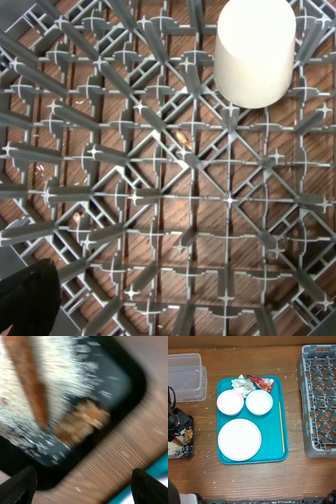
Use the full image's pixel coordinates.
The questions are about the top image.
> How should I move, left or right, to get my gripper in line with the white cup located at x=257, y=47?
Right
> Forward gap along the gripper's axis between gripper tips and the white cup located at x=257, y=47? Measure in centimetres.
About 16.4 centimetres
